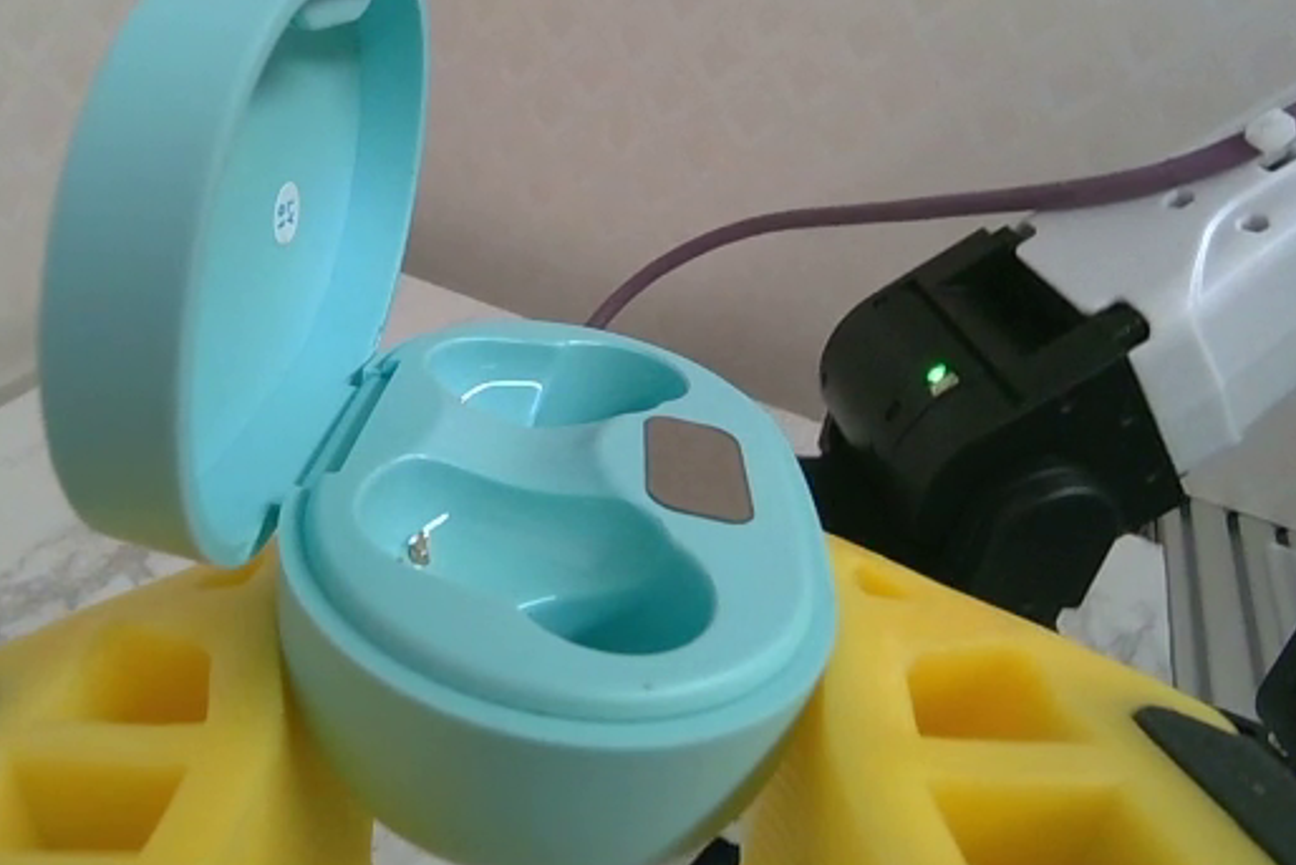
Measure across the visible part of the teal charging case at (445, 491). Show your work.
Actual size ~ 6.9 cm
Opposite edges: (104, 60), (714, 831)
Apparent size = sqrt((714 - 104)**2 + (831 - 60)**2) = 983 px
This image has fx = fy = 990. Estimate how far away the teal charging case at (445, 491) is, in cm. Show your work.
Distance = focal length * actual size / apparent size = 990 * 6.9 / 983 = 6.9 cm
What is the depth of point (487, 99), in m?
0.839
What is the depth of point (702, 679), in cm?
6.4
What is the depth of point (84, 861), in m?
0.053
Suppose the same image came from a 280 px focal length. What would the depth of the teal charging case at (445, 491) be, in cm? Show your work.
Distance = focal length * actual size / apparent size = 280 * 6.9 / 983 = 2.0 cm
